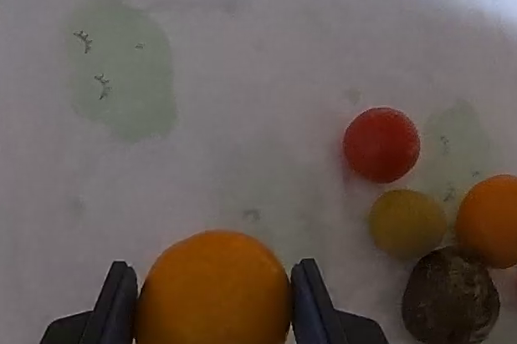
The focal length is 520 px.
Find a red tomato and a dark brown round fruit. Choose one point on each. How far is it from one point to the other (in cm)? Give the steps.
Red tomato: pixel (383, 137), depth: about 18.4 cm
Dark brown round fruit: pixel (453, 302), depth: about 16.0 cm
Difference across the image: about 6.2 cm
Depth difference = 18.4 - 16.0 = 2.4 cm
Distance = sqrt(difference across the image^2 + depth difference^2) = sqrt(6.2^2 + 2.4^2) = 6.6 cm
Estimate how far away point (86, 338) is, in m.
0.087
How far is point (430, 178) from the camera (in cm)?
20.5
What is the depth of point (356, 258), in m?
0.183
